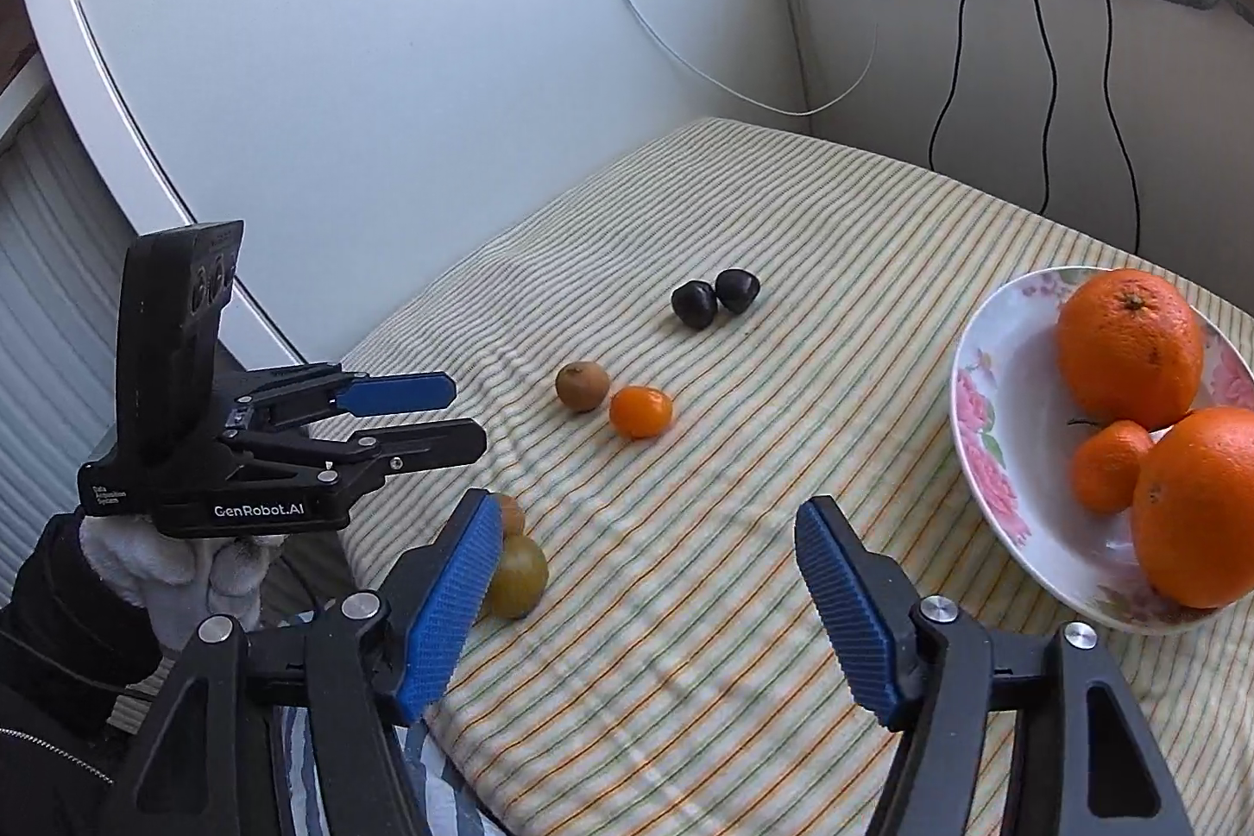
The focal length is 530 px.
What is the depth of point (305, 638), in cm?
6.0
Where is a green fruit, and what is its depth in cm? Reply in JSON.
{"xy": [522, 573], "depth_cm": 19.1}
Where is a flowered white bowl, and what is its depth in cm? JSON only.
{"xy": [1017, 440], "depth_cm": 17.7}
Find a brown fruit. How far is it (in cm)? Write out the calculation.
Pixel: (580, 386)
Edges: (555, 386), (609, 386)
Apparent size = 609 − 555 = 54 px
Actual size ≈ 2.8 cm
Distance from the camera = focal length × actual size ÷ apparent size = 530 × 2.8 ÷ 54 = 27.5 cm
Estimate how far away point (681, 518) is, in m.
0.214
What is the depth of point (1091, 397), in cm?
15.6
